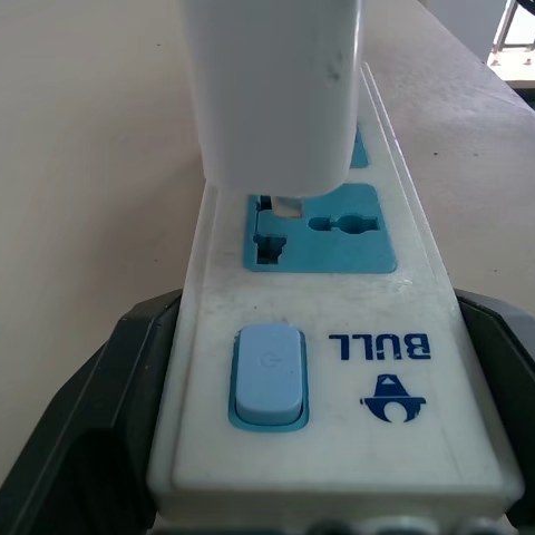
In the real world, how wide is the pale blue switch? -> About 0.011 m.
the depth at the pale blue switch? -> About 0.073 m.
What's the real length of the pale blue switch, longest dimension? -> About 0.018 m.
